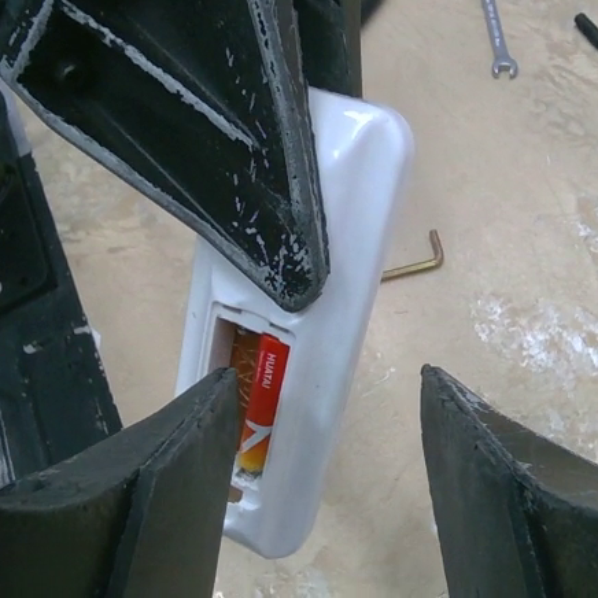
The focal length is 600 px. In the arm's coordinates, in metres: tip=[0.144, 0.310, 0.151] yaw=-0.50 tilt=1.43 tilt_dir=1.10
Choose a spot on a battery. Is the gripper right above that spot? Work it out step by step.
Battery: pixel (262, 391)
Spot straight below the gripper: (327, 382)
Error right in the picture ≈ -0.018 m
Error up in the picture ≈ 0.000 m
Picture right, in the arm's axes = (cos(yaw), sin(yaw)) = (cos(-0.50), sin(-0.50)) = (0.878, -0.479)
Picture up, in the arm's axes = (-sin(yaw), cos(yaw)) = (0.479, 0.878)
Move = error right × picture right + error up × picture up = -0.018 × (0.878, -0.479) + 0.000 × (0.479, 0.878) = (-0.016, 0.009) m
Target = tip + move = (0.144, 0.310) + (-0.016, 0.009) = (0.128, 0.319) m
Length of the move = √((-0.016)² + 0.009²) = 0.018 m
Lined up (within 0.02 m)? 0.018 < 0.02, so yes
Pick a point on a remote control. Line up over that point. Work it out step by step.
Remote control: pixel (354, 200)
Spot straight below the gripper: (327, 382)
Error right in the picture ≈ 0.013 m
Error up in the picture ≈ 0.026 m
Picture right, in the arm's axes = (cos(yaw), sin(yaw)) = (cos(-0.50), sin(-0.50)) = (0.878, -0.479)
Picture up, in the arm's axes = (-sin(yaw), cos(yaw)) = (0.479, 0.878)
Move = error right × picture right + error up × picture up = 0.013 × (0.878, -0.479) + 0.026 × (0.479, 0.878) = (0.024, 0.017) m
Target = tip + move = (0.144, 0.310) + (0.024, 0.017) = (0.168, 0.327) m
Length of the move = √(0.024² + 0.017²) = 0.029 m
Lined up to begin with (within 0.02 m)? 0.029 ≥ 0.02, so no
